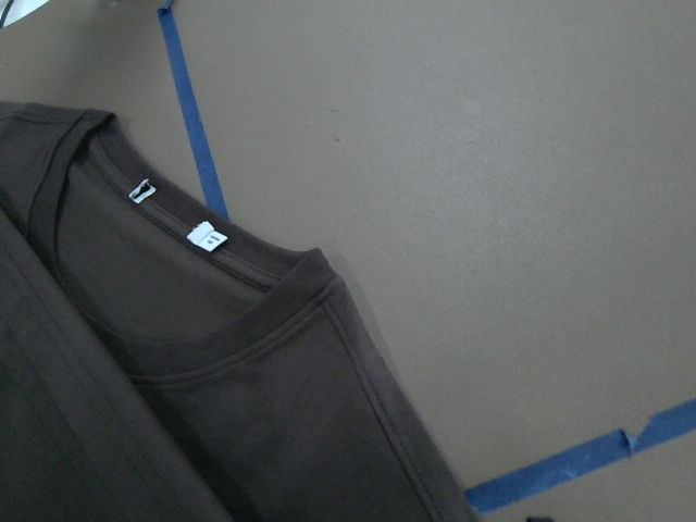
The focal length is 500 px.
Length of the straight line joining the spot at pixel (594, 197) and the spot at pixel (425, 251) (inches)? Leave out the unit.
3.3
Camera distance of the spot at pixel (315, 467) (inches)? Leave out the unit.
8.2
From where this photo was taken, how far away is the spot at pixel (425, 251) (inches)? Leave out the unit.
9.5
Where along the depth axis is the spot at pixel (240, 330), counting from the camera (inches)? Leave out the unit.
9.4
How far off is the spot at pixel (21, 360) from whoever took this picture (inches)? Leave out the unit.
10.1
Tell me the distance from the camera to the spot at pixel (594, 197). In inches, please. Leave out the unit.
9.3
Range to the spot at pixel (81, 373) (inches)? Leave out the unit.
9.7
